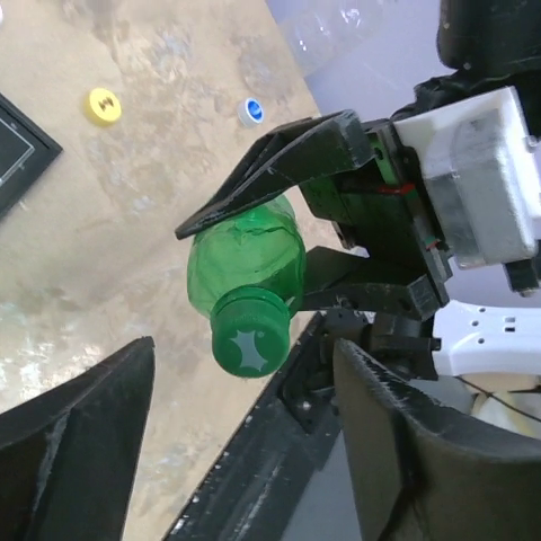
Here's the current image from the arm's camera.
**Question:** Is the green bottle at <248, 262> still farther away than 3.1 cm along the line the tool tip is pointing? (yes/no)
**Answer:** yes

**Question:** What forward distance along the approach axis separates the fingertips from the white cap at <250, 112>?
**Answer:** About 40.9 cm along the axis.

